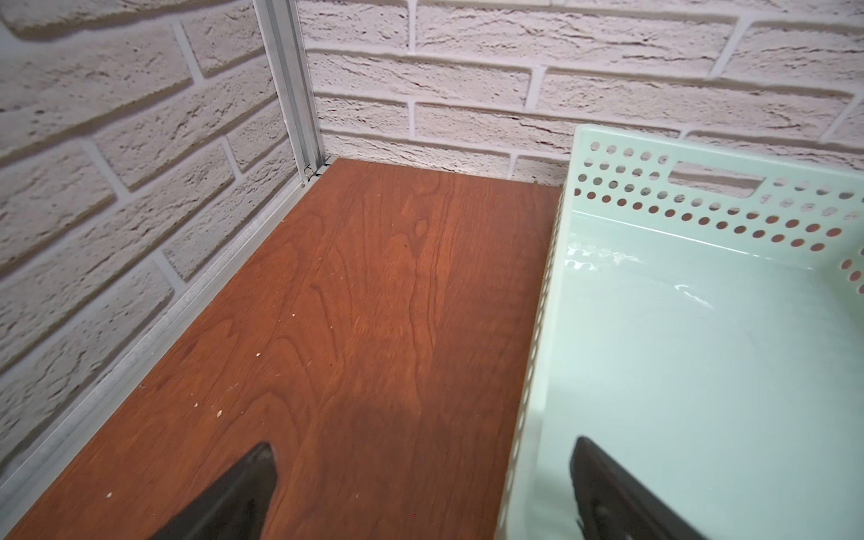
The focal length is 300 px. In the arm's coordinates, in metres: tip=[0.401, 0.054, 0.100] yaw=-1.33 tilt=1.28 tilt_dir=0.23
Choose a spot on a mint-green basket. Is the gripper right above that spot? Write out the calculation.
Mint-green basket: at (697, 358)
Where the gripper would land: (424, 514)
Gap right in the picture ~ 0.195 m
Gap up in the picture ~ 0.083 m
Picture right, in the arm's axes = (cos(yaw), sin(yaw)) = (cos(-1.33), sin(-1.33)) = (0.238, -0.971)
Picture up, in the arm's axes = (-sin(yaw), cos(yaw)) = (0.971, 0.238)
Move = gap right * picture right + gap up * picture up = 0.195 * (0.238, -0.971) + 0.083 * (0.971, 0.238) = (0.127, -0.170) m
Target = tip + move = (0.401, 0.054) + (0.127, -0.170) = (0.528, -0.116) m
Length of the move = sqrt(0.127**2 + (-0.170)**2) = 0.212 m
Lined up (within 0.02 m)? 0.212 >= 0.02, so no
